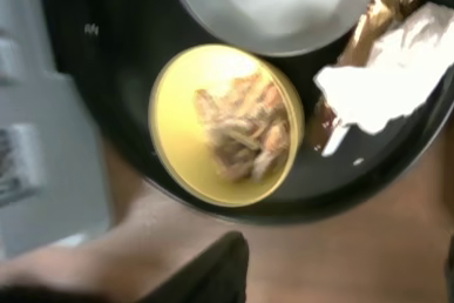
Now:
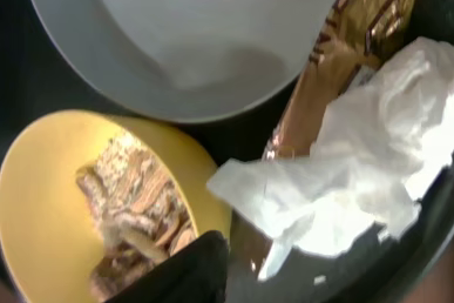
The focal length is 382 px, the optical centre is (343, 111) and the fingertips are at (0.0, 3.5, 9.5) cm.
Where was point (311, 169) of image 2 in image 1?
[368, 72]
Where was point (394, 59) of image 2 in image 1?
[413, 14]
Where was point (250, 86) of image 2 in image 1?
[319, 32]
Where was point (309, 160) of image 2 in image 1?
[366, 68]
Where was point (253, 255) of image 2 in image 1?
[319, 140]
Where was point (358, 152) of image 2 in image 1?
[393, 64]
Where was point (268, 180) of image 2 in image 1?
[346, 77]
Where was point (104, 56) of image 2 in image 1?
[217, 13]
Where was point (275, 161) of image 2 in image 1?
[349, 67]
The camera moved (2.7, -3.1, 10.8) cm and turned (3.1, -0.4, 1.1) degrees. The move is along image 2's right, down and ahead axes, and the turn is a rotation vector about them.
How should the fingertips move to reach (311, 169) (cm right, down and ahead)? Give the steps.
Same point in image 1: (368, 72)
Lens distortion: small
Without the rotation = (368, 72) rotated by (-3.1, 0.4, -1.1) degrees = (370, 92)
Parallax in y = 92 - 169 = -77 px
Pixels from centre = 92 - 111 = -19 px
Depth = (focal length × move down - pixels from centre × move ahead) / parallax = (382 × (-3.1) - (-19) × 10.8) / (-77) = (-1184.2 - (-205.2)) / (-77) = -979 / (-77) = 12.7 cm
Right of the camera = (x - centre x) × depth / focal length = (311 - 343) × 12.7 / 382 = -1.1 cm
Down from the camera = (y - centre y) × depth / focal length = (169 - 111) × 12.7 / 382 = 1.9 cm
Offset = (right, down, depth) - fingertips = (-1.1, 1.9, 12.7) - (0.0, 3.5, 9.5) = (-1.1, -1.6, 3.2) cm
Between the fingers? no
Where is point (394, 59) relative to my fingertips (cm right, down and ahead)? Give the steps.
Same point in image 1: (413, 14)
Lens distortion: small
Without the rotation = (413, 14) rotated by (-3.1, 0.4, -1.1) degrees = (413, 34)
Parallax in y = 34 - 59 = -25 px
Pixels from centre = 34 - 111 = -77 px
Depth = (focal length × move down - pixels from centre × move ahead) / parallax = (382 × (-3.1) - (-77) × 10.8) / (-25) = (-1184.2 - (-831.6)) / (-25) = -352.6 / (-25) = 14.1 cm
Right of the camera = (x - centre x) × depth / focal length = (394 - 343) × 14.1 / 382 = 1.9 cm
Down from the camera = (y - centre y) × depth / focal length = (59 - 111) × 14.1 / 382 = -1.9 cm
Offset = (right, down, depth) - fingertips = (1.9, -1.9, 14.1) - (0.0, 3.5, 9.5) = (1.9, -5.4, 4.6) cm
Between the fingers? no
